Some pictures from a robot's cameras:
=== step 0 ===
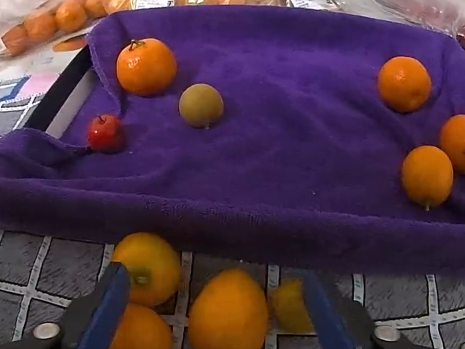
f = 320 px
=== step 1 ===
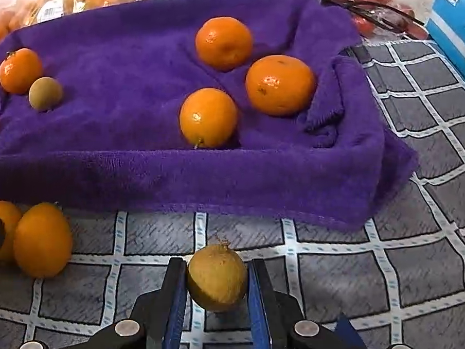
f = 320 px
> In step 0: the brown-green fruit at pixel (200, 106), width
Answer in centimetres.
3 cm.
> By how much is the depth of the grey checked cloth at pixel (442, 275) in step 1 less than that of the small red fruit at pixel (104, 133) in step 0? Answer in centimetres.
7 cm.
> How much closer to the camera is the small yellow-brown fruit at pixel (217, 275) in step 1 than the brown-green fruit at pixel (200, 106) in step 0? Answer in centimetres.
8 cm.
